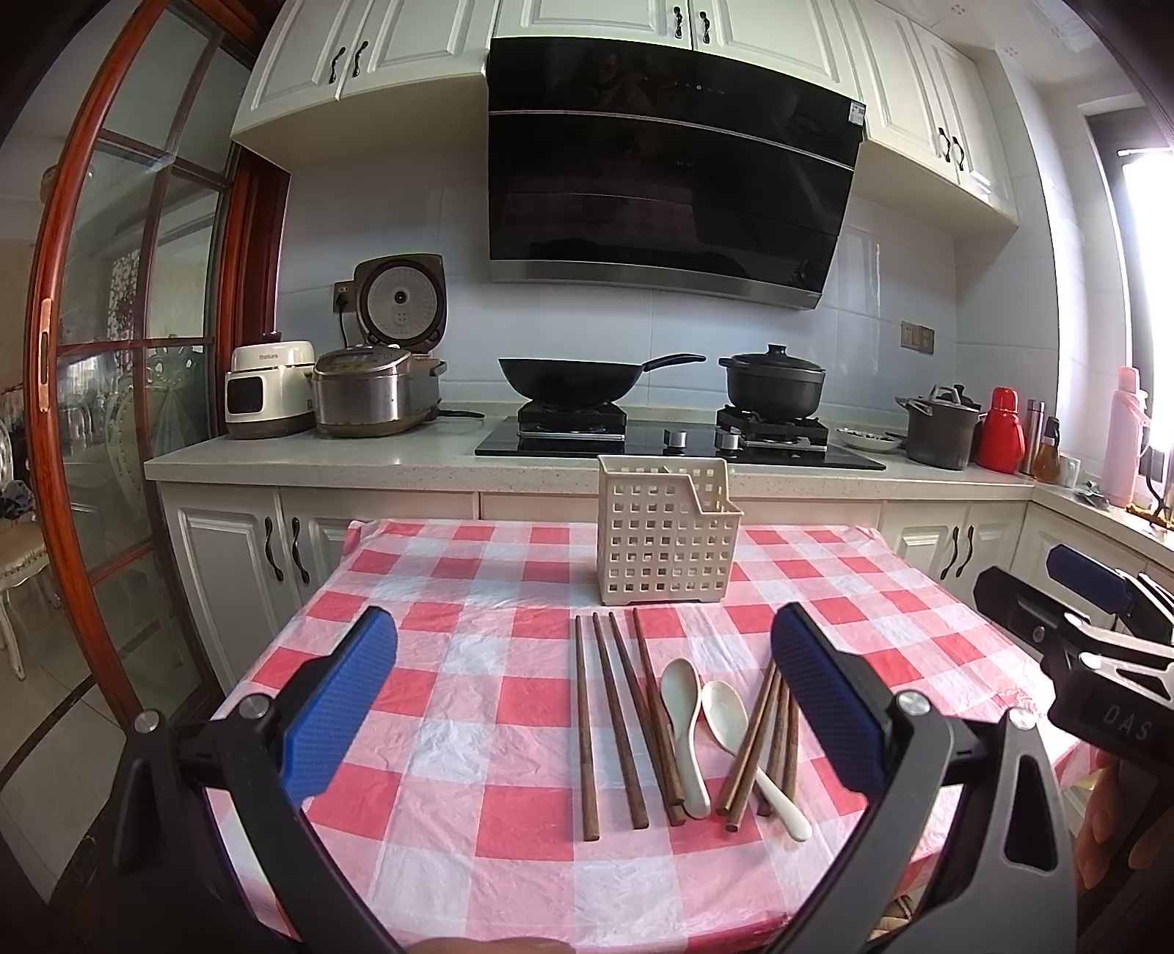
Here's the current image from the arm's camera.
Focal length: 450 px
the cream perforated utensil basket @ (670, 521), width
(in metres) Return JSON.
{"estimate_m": 0.148}
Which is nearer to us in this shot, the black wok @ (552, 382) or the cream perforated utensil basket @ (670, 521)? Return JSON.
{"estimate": "cream perforated utensil basket"}
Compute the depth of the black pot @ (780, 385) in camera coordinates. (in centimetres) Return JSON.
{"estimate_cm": 87.6}
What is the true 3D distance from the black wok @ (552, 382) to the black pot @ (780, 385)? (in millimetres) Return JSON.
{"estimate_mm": 473}
